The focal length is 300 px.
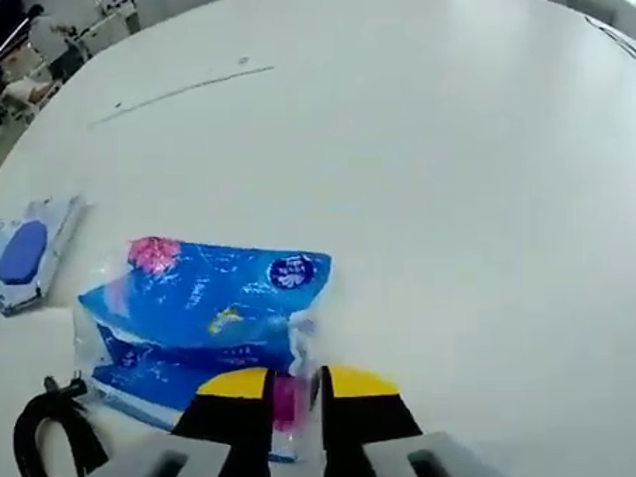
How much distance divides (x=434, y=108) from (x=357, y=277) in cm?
16.1

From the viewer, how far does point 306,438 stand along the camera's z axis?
11.3 centimetres

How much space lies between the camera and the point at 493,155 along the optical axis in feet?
0.604

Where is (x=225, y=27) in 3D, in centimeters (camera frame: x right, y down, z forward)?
(-16.0, -38.8, 42.3)

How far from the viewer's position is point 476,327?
12.9cm

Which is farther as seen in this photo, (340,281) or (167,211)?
(167,211)

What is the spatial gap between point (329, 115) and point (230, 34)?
322 millimetres

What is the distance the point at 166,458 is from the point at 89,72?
0.933 m

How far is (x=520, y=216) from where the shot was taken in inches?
6.14

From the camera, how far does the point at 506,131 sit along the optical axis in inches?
7.68

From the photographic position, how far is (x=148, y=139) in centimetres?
25.5

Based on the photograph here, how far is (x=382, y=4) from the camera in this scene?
38.6 centimetres

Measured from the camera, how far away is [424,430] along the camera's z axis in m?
0.109

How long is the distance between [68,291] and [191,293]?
146 mm

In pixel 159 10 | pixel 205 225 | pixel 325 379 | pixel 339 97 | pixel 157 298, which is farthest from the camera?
pixel 159 10

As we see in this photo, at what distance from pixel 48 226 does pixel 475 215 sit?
35.9cm

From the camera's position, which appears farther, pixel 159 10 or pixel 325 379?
pixel 159 10

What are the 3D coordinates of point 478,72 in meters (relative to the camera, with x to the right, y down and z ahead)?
(0.173, -0.172, 0.244)

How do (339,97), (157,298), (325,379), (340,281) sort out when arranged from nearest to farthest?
1. (325,379)
2. (157,298)
3. (340,281)
4. (339,97)

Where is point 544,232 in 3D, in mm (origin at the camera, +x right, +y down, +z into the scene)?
(144, -3, 148)

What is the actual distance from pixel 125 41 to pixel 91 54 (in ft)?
9.812

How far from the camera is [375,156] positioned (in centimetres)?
19.5

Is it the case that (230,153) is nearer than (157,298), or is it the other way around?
(157,298)
